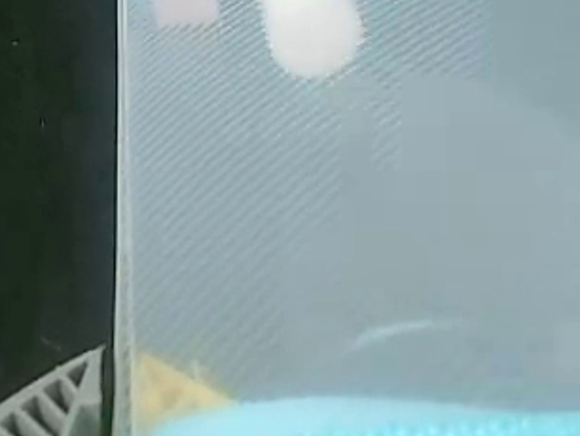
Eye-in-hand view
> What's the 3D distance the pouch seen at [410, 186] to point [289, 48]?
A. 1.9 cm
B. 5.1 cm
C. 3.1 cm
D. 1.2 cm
B
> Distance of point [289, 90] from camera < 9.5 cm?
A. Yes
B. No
B
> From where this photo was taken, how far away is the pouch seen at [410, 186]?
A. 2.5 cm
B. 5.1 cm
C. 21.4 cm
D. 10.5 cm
C
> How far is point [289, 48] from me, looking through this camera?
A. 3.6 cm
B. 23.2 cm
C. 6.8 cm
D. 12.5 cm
B
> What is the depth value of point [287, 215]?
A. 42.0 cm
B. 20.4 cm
B
